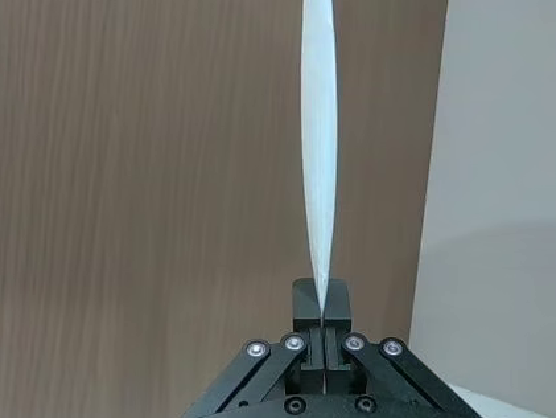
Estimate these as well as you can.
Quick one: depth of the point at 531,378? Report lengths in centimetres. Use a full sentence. The camera sees the point at 531,378 at a depth of 75.8 cm.
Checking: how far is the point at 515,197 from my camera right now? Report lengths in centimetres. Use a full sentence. The distance between the lens and the point at 515,197 is 75.0 cm.
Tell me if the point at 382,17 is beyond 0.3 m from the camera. Yes.
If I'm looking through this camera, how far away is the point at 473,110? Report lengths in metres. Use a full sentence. In camera coordinates, the point at 473,110 has a depth of 0.775 m.
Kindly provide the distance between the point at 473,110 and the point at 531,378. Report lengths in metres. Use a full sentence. The vector from the point at 473,110 to the point at 531,378 has a length of 0.405 m.
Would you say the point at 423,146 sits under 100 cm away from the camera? Yes.
